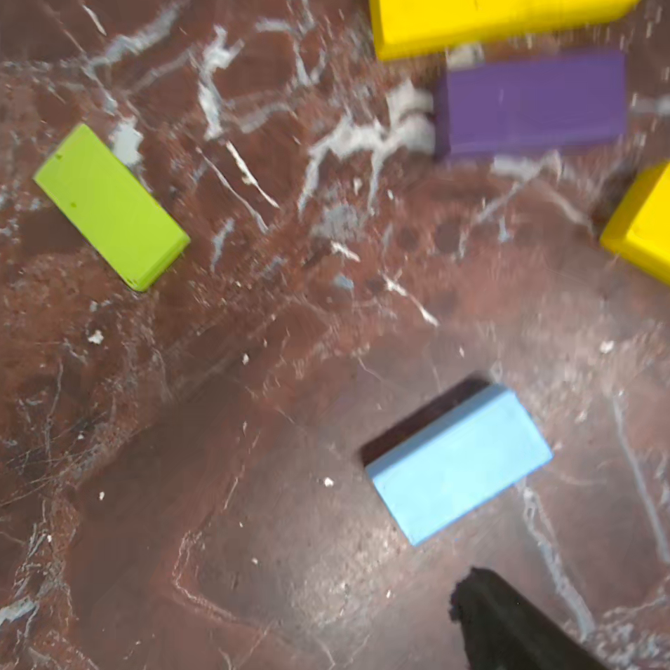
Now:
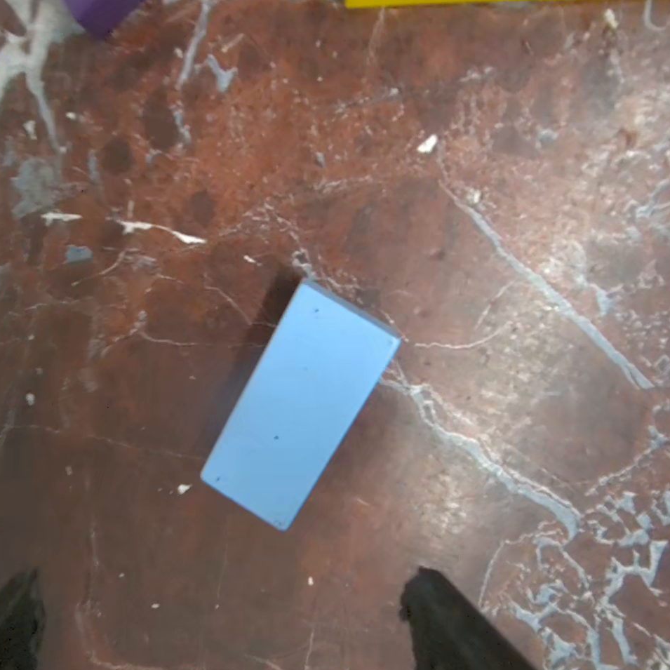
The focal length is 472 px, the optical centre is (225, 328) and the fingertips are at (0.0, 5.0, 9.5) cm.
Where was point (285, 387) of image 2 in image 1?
[464, 449]
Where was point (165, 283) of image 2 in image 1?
[395, 335]
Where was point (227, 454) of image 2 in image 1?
[403, 475]
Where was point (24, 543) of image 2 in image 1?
[172, 462]
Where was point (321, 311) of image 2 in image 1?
[514, 413]
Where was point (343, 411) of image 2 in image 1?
[495, 484]
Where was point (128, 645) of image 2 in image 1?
[213, 583]
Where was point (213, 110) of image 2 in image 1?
[487, 249]
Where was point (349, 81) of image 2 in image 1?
[578, 283]
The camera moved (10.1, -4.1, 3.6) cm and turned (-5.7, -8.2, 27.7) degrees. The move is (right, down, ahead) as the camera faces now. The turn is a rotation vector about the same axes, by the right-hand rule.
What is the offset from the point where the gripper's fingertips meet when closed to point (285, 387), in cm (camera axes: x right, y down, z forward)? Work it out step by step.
In image 1: (464, 449)
Lens distortion: small
With the camera's turn undone = (464, 449) rotated by (5.7, 8.2, -27.7) degrees = (573, 259)
Parallax in x = 573 - 285 = 288 px
Pixels from centre = 573 - 225 = 348 px
Depth = (focal length * move right - pixels from centre * move ahead) / parallax = (472 * 10.1 - 348 * 3.6) / 288 = (4767.2 - 1252.8) / 288 = 3514.4 / 288 = 12.2 cm
Right of the camera = (x - centre x) * depth / focal length = (285 - 225) * 12.2 / 472 = 1.6 cm
Down from the camera = (y - centre y) * depth / focal length = (387 - 328) * 12.2 / 472 = 1.5 cm
Offset = (right, down, depth) - fingertips = (1.6, 1.5, 12.2) - (0.0, 5.0, 9.5) = (1.6, -3.5, 2.7) cm
Would the fingertips close on that exact spot? no
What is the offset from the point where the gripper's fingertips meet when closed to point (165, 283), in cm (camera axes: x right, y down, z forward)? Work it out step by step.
In image 1: (395, 335)
Lens distortion: small
With the camera's turn undone = (395, 335) rotated by (5.7, 8.2, -27.7) degrees = (447, 186)
Parallax in x = 447 - 165 = 282 px
Pixels from centre = 447 - 225 = 222 px
Depth = (focal length * move right - pixels from centre * move ahead) / parallax = (472 * 10.1 - 222 * 3.6) / 282 = (4767.2 - 799.2) / 282 = 3968 / 282 = 14.1 cm
Right of the camera = (x - centre x) * depth / focal length = (165 - 225) * 14.1 / 472 = -1.8 cm
Down from the camera = (y - centre y) * depth / focal length = (283 - 328) * 14.1 / 472 = -1.3 cm
Offset = (right, down, depth) - fingertips = (-1.8, -1.3, 14.1) - (0.0, 5.0, 9.5) = (-1.8, -6.3, 4.6) cm
Would the fingertips close on that exact spot? no
